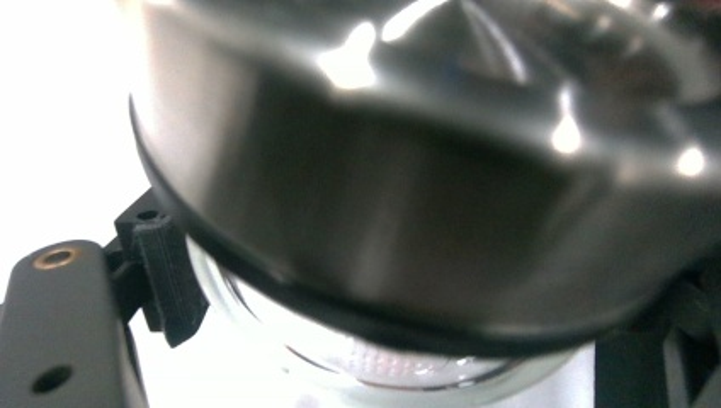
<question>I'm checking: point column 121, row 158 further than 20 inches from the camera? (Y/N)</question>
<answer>N</answer>
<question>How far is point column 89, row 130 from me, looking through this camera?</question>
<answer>around 9.6 inches</answer>
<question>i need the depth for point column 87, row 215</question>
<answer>around 8.4 inches</answer>
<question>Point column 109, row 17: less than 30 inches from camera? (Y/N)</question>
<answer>Y</answer>
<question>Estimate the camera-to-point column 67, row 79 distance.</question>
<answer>around 10.5 inches</answer>
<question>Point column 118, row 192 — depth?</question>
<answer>around 8.8 inches</answer>
